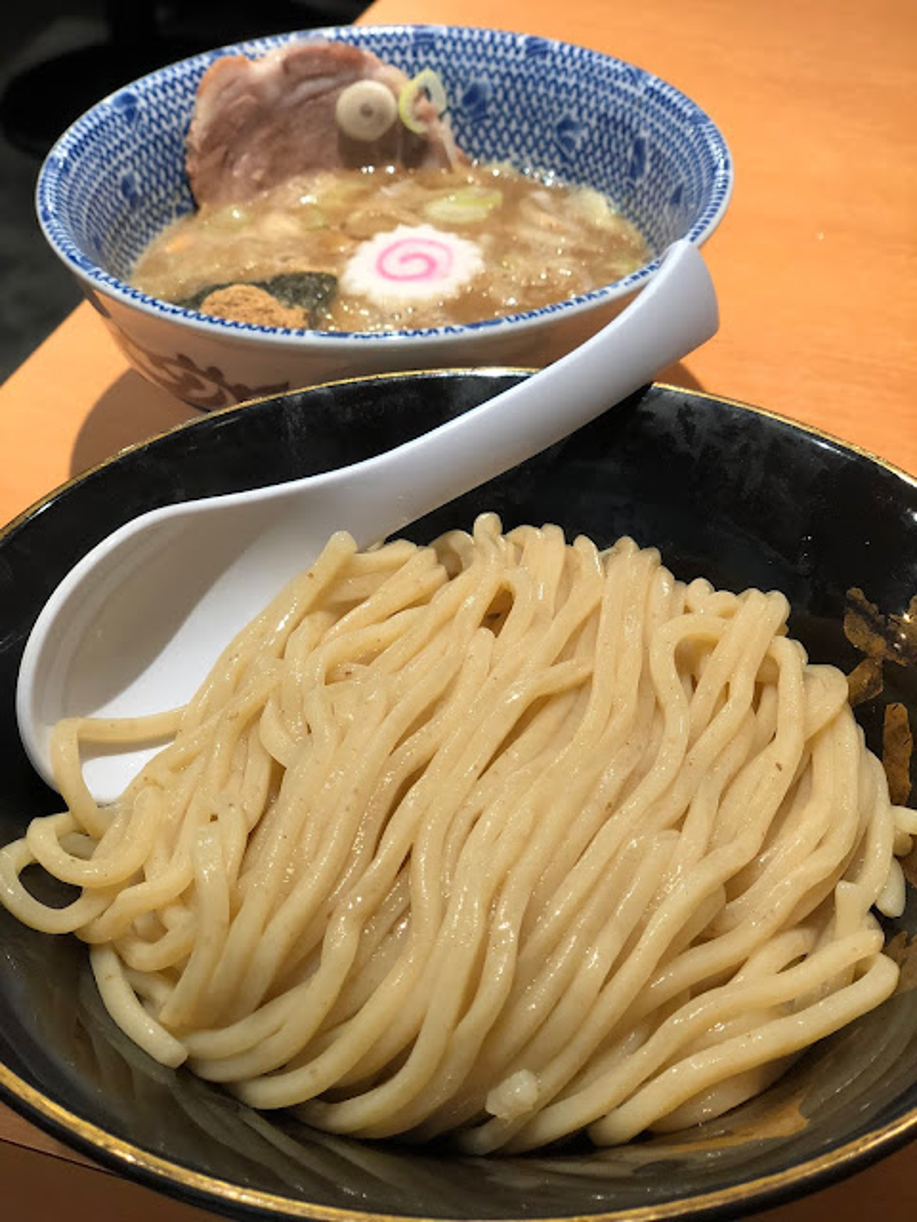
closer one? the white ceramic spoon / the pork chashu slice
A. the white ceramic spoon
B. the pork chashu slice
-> A. the white ceramic spoon
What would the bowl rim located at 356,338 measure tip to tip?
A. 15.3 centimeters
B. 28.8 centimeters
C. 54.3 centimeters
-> A. 15.3 centimeters
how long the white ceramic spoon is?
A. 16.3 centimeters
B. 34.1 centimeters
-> A. 16.3 centimeters
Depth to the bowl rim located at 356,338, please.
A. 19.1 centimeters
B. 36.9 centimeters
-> B. 36.9 centimeters
